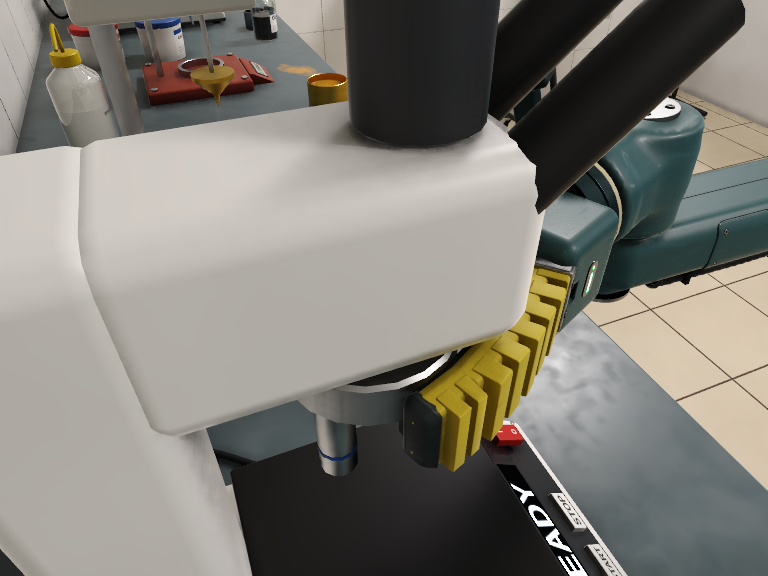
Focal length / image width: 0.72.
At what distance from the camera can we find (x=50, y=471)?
5.66 inches

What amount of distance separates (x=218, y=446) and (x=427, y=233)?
16.57 inches

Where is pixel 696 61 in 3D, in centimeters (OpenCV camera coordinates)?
(8.2, -6.0, 14.7)

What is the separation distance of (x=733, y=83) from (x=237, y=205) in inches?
147.52

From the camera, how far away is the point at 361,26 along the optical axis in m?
0.136

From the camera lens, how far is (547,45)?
0.585 feet

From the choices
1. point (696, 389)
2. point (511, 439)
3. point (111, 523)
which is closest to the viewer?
point (111, 523)

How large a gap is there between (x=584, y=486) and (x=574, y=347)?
0.166 meters

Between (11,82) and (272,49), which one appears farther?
(272,49)

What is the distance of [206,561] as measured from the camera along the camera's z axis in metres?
0.198

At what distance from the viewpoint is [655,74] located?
14.5cm

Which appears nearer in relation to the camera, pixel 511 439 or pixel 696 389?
pixel 511 439

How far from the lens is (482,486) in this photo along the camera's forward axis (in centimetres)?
32.6

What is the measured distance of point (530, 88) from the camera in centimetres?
18.8

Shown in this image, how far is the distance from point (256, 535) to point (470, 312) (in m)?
0.208

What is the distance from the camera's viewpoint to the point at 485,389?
188 mm

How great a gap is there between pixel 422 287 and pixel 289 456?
224 millimetres

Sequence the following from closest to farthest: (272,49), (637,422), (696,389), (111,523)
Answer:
(111,523)
(637,422)
(272,49)
(696,389)

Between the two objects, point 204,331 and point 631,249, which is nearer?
point 204,331

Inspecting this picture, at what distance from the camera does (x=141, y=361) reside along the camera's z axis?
0.441 ft

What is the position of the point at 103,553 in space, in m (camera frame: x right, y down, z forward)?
(-0.086, 0.081, 0.171)

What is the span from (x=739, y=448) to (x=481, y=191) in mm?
1653

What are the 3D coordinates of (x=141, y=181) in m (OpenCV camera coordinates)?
(-0.060, -0.026, 0.138)
